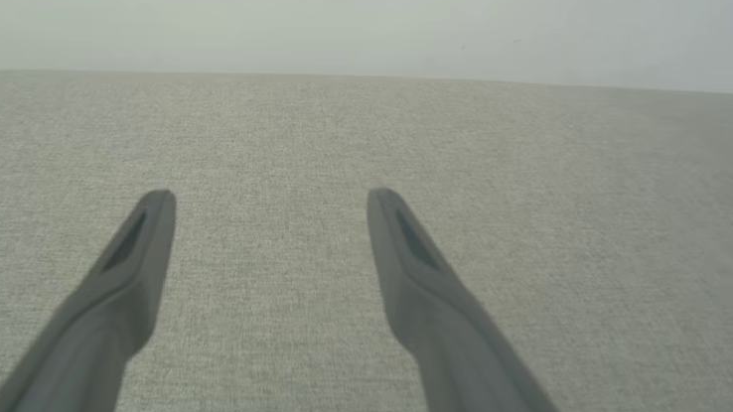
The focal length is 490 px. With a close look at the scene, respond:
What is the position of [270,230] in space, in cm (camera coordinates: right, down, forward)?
(-5.1, 1.3, 25.4)

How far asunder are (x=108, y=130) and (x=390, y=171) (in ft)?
0.64

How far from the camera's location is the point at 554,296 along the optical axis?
25.1 centimetres

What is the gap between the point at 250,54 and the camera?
0.61 meters

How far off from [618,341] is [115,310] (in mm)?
228

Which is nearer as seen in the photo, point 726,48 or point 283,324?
point 283,324

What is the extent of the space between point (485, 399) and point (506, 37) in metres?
0.67

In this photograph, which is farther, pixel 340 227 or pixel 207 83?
pixel 207 83

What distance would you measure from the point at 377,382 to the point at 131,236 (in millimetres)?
141

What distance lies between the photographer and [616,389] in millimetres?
219

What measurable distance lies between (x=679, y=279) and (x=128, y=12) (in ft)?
1.94

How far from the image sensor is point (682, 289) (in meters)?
0.27

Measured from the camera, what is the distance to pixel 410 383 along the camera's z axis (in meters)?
0.20

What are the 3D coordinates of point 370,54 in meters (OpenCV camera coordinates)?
(0.006, -0.202, 0.641)

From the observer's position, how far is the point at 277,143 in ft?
1.06

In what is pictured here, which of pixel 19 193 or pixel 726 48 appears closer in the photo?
pixel 19 193

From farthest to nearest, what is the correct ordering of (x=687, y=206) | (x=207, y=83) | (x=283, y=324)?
1. (x=207, y=83)
2. (x=687, y=206)
3. (x=283, y=324)

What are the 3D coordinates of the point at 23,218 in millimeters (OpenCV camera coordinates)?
(-182, 8, 234)

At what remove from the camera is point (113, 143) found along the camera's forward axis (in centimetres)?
29.9

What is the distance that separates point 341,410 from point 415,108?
26.5 cm

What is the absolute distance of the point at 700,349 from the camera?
0.24 m

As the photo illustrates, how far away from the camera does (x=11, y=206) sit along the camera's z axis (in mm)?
239

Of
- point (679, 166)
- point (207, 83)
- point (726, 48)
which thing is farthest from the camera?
point (726, 48)
